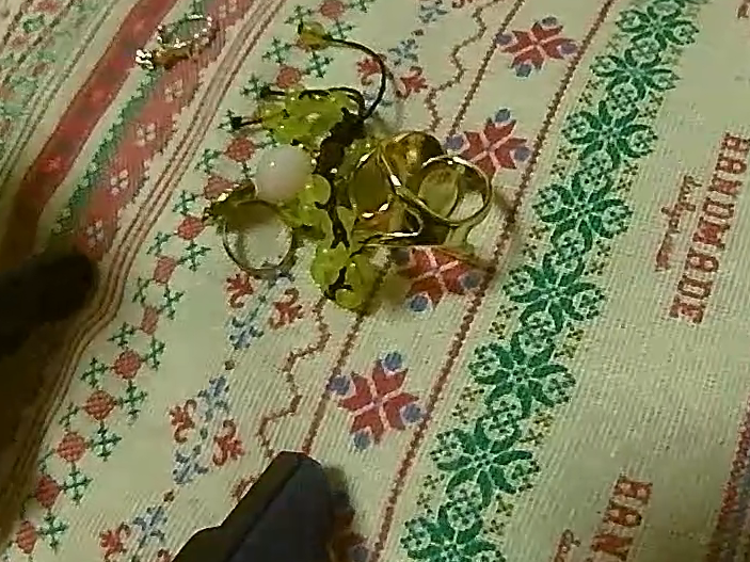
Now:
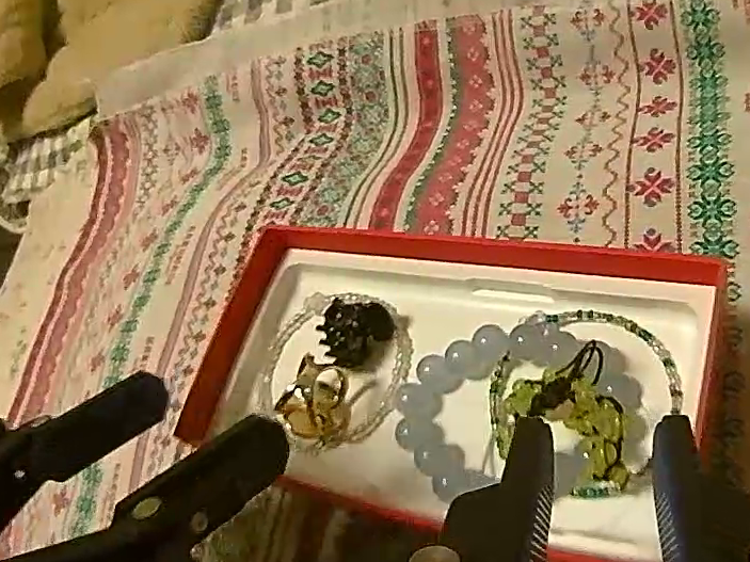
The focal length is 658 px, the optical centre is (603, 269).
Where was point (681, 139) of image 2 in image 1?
out of view
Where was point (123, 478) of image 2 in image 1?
out of view
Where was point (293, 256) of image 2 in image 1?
out of view
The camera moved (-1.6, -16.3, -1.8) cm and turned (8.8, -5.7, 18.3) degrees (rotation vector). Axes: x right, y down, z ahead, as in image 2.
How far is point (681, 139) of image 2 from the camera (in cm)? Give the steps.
In image 1: out of view, so can't triangulate
Depth by eye ≈ 28.1 cm
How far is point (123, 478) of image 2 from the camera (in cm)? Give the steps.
In image 1: out of view, so can't triangulate
Depth by eye ≈ 24.9 cm
